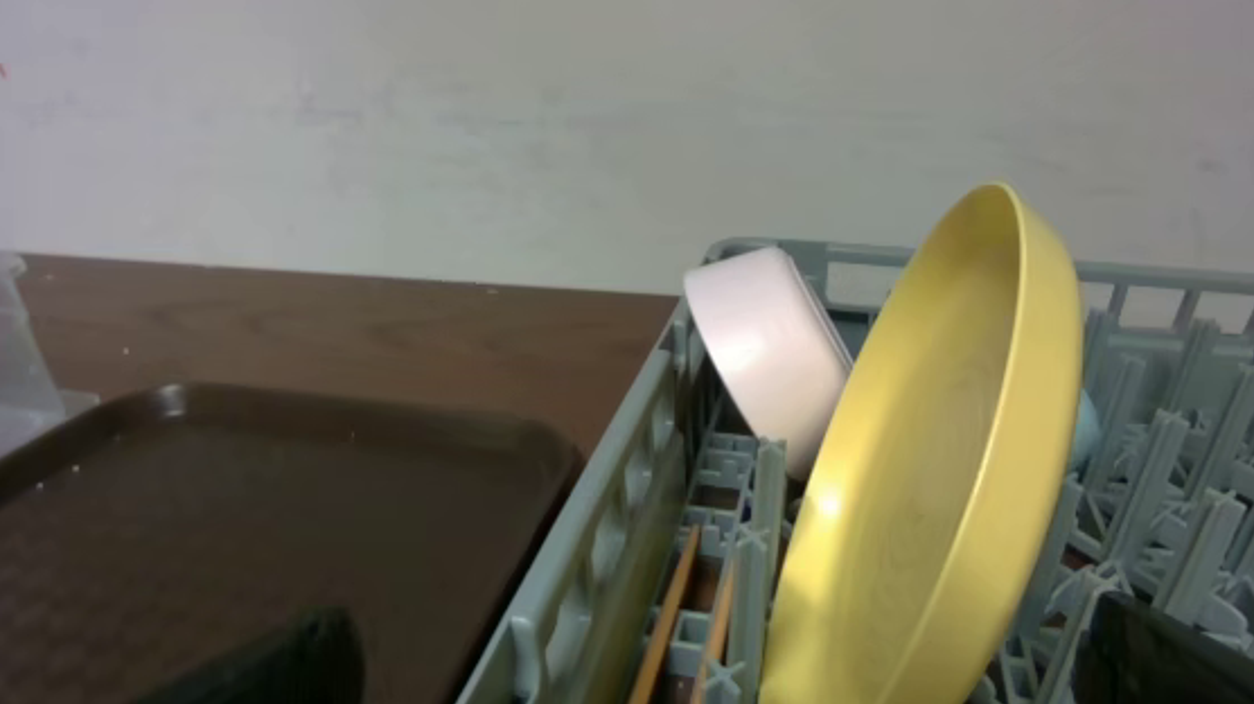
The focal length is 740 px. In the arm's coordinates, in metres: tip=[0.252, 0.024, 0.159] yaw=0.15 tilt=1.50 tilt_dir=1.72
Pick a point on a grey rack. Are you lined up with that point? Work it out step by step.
Grey rack: pixel (1219, 429)
Where the gripper would land if lowered vertically: below the picture
Gap right in the picture ~ 0.243 m
Gap up in the picture ~ 0.232 m
Picture right, in the arm's axes = (cos(yaw), sin(yaw)) = (cos(0.15), sin(0.15)) = (0.989, 0.149)
Picture up, in the arm's axes = (-sin(yaw), cos(yaw)) = (-0.149, 0.989)
Move = gap right * picture right + gap up * picture up = 0.243 * (0.989, 0.149) + 0.232 * (-0.149, 0.989) = (0.206, 0.266) m
Target = tip + move = (0.252, 0.024) + (0.206, 0.266) = (0.458, 0.290) m
Distance to move = sqrt(0.206**2 + 0.266**2) = 0.336 m
Lined up (within 0.02 m)? 0.336 >= 0.02, so no
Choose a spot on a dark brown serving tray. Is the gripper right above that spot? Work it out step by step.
Dark brown serving tray: pixel (222, 508)
Where the gripper would land if lowered vertically: below the picture
Gap right in the picture ~ -0.254 m
Gap up in the picture ~ 0.234 m
Picture right, in the arm's axes = (cos(yaw), sin(yaw)) = (cos(0.15), sin(0.15)) = (0.989, 0.149)
Picture up, in the arm's axes = (-sin(yaw), cos(yaw)) = (-0.149, 0.989)
Move = gap right * picture right + gap up * picture up = -0.254 * (0.989, 0.149) + 0.234 * (-0.149, 0.989) = (-0.286, 0.194) m
Target = tip + move = (0.252, 0.024) + (-0.286, 0.194) = (-0.034, 0.218) m
Distance to move = sqrt((-0.286)**2 + 0.194**2) = 0.346 m
Lined up (within 0.02 m)? 0.346 >= 0.02, so no
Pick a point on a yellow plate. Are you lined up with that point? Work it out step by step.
Yellow plate: pixel (932, 488)
Where the gripper would land if lowered vertically: below the picture
Gap right in the picture ~ 0.076 m
Gap up in the picture ~ 0.138 m
Picture right, in the arm's axes = (cos(yaw), sin(yaw)) = (cos(0.15), sin(0.15)) = (0.989, 0.149)
Picture up, in the arm's axes = (-sin(yaw), cos(yaw)) = (-0.149, 0.989)
Move = gap right * picture right + gap up * picture up = 0.076 * (0.989, 0.149) + 0.138 * (-0.149, 0.989) = (0.055, 0.148) m
Target = tip + move = (0.252, 0.024) + (0.055, 0.148) = (0.307, 0.172) m
Distance to move = sqrt(0.055**2 + 0.148**2) = 0.158 m
Lined up (within 0.02 m)? 0.158 >= 0.02, so no
